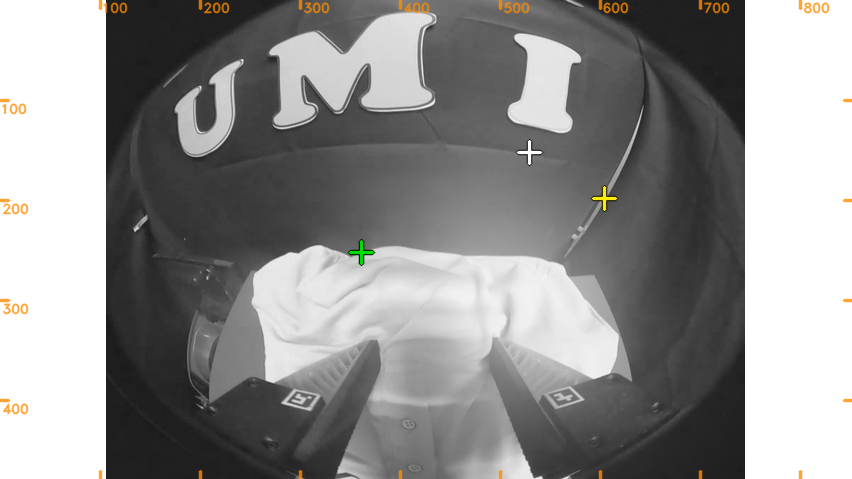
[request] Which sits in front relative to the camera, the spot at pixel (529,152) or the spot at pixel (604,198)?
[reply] The spot at pixel (529,152).
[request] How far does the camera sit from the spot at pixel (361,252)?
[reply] 63.7 centimeters.
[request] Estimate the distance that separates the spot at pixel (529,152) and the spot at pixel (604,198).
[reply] 31.4 centimeters.
